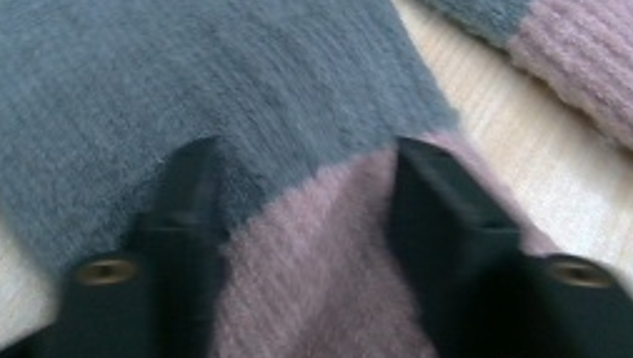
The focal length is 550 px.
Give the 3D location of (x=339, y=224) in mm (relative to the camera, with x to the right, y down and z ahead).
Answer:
(4, 8, 99)

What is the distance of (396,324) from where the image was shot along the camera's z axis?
9.4 centimetres

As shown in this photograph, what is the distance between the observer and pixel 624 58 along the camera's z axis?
5.11 inches

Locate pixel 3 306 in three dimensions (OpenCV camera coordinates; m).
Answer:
(-0.063, 0.026, 0.105)

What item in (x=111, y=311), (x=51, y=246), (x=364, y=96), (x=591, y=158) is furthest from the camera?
(x=591, y=158)

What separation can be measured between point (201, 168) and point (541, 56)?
9.2 cm

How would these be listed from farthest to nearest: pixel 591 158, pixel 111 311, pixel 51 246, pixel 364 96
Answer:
pixel 591 158 → pixel 364 96 → pixel 51 246 → pixel 111 311

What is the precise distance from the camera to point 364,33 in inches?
4.86

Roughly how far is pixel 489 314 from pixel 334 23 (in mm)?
73

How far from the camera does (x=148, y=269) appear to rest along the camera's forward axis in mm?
68

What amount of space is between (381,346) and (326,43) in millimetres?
64

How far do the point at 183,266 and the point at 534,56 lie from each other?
10.4cm

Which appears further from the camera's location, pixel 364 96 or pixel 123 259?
pixel 364 96

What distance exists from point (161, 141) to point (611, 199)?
0.106 m

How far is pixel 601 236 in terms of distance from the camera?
132 mm

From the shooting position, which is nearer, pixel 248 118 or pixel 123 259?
pixel 123 259

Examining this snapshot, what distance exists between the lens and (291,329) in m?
0.091

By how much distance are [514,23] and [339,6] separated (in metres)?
0.044

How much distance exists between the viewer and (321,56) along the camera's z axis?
11.6 cm

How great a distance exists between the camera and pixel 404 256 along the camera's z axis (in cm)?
9.5

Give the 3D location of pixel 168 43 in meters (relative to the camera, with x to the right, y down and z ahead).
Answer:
(-0.031, -0.029, 0.111)

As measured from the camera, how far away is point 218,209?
9.2cm

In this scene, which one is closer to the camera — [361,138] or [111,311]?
[111,311]
